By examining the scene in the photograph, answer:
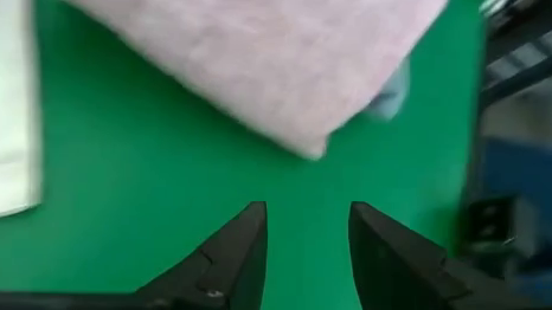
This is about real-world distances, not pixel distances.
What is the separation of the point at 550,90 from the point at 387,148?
218.0cm

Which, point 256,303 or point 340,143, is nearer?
point 256,303

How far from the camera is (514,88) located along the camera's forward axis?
68.9 centimetres

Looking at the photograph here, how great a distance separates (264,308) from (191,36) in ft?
0.560

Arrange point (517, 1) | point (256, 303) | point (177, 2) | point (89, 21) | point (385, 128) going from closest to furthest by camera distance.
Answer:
point (256, 303), point (177, 2), point (89, 21), point (385, 128), point (517, 1)

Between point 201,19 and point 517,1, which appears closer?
point 201,19

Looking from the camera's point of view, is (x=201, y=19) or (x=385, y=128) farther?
(x=385, y=128)

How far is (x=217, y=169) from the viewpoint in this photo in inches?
10.25

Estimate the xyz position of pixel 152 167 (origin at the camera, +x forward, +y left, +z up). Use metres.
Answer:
(0.240, 0.079, -0.008)

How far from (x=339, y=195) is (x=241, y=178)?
8.2cm

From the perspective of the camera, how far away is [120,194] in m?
0.226

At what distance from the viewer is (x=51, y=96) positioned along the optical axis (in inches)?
8.89

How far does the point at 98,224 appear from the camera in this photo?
216 mm

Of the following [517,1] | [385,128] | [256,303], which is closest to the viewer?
[256,303]

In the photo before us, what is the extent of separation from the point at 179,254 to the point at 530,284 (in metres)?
0.509

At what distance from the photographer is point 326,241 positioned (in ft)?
0.922

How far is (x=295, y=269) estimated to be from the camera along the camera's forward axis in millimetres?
263

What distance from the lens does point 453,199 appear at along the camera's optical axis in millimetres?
357

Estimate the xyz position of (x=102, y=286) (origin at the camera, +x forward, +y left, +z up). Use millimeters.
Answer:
(207, 96, -73)

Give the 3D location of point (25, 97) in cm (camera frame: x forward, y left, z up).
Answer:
(21.2, 14.3, 3.3)

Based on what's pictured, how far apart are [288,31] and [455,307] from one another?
0.178 meters

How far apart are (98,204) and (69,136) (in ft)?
0.147

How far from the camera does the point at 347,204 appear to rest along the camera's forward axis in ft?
0.987
